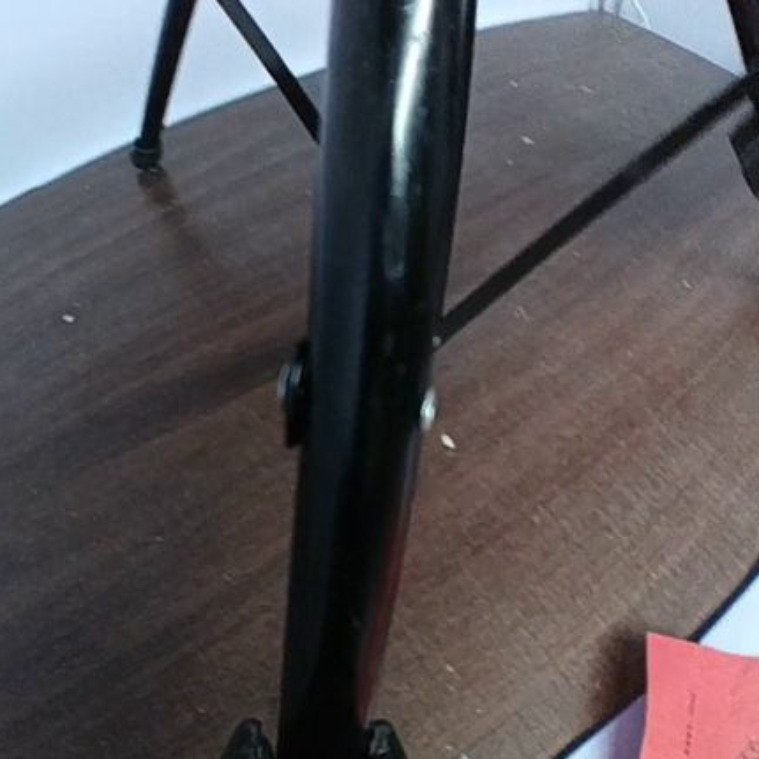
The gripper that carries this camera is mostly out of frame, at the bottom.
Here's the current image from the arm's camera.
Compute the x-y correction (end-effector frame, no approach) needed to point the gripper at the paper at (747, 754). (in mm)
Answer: right 141 mm, down 62 mm
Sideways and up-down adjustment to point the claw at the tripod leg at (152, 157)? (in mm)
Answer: left 95 mm, up 109 mm
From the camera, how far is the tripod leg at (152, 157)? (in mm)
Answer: 316 mm
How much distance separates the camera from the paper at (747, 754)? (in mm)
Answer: 137 mm
